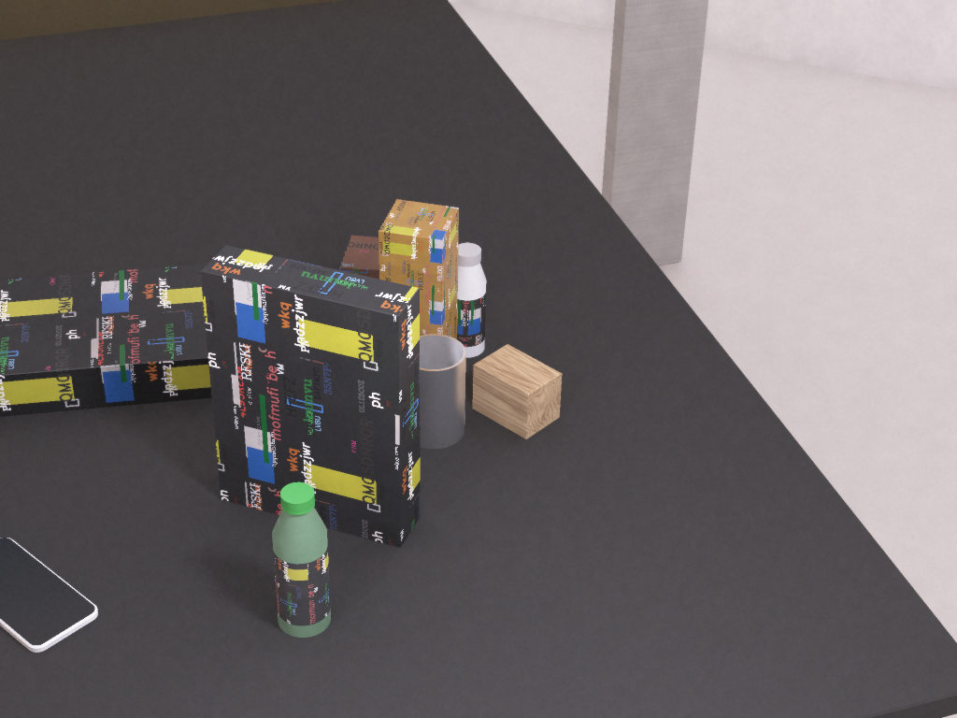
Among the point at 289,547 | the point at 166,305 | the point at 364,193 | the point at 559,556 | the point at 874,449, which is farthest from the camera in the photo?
the point at 874,449

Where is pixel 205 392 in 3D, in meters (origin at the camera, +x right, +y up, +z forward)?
(-0.301, -0.036, 1.847)

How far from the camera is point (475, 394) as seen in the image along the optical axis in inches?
72.10

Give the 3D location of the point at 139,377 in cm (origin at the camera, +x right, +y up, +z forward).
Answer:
(-36.7, -2.0, 182.0)

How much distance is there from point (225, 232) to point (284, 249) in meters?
0.09

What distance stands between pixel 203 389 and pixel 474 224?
48.6cm

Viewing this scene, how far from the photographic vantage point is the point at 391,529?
164.8cm

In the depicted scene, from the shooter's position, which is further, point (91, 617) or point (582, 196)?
point (582, 196)

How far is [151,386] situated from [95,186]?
19.72 inches

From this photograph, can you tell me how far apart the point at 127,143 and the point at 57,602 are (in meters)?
0.93

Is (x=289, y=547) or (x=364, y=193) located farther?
(x=364, y=193)

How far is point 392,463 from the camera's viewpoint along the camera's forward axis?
1599 mm

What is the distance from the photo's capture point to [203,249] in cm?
210.7

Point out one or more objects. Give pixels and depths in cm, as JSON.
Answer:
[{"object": "block", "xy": [517, 391], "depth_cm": 177.8}, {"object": "box", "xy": [315, 390], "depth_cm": 158.3}]

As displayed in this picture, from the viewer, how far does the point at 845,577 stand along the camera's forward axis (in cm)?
163.5

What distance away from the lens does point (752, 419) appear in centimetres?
184.0

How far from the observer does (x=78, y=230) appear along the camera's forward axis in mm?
2138

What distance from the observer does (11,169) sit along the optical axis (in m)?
2.26
